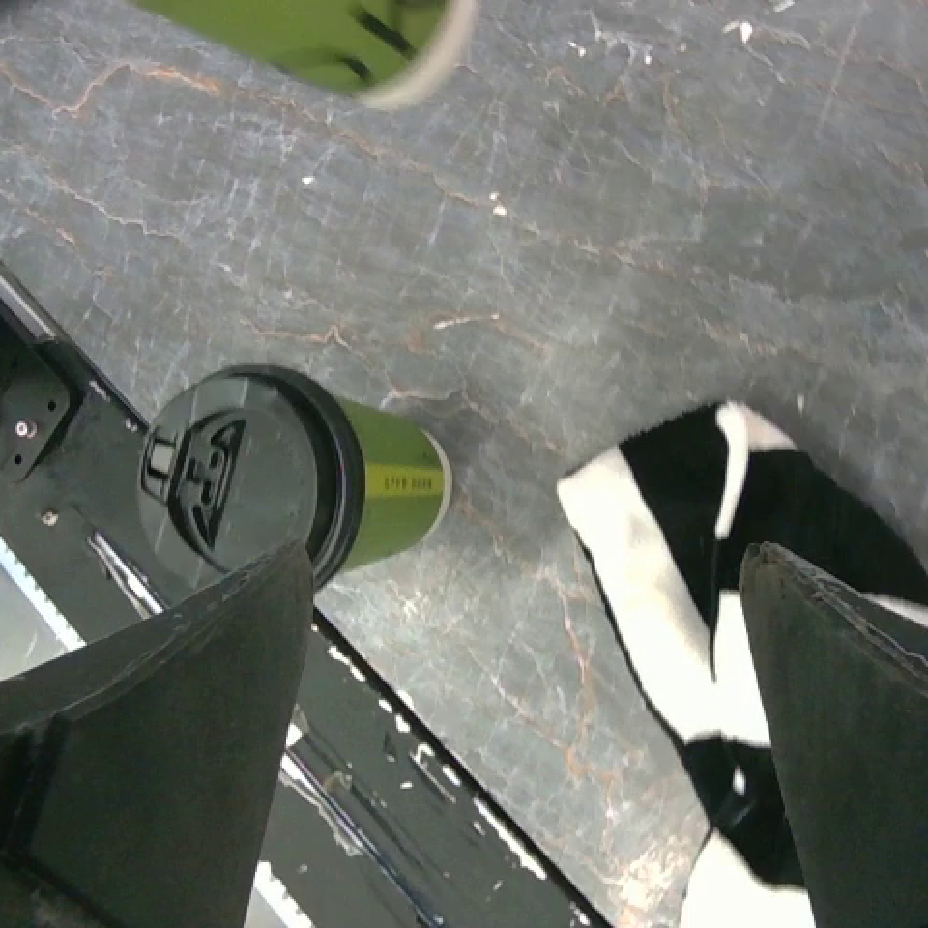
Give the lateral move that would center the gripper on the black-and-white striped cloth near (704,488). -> For the black-and-white striped cloth near (704,488): 7.2 centimeters right.
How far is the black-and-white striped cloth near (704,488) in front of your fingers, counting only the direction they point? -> 12.9 centimeters in the pointing direction.
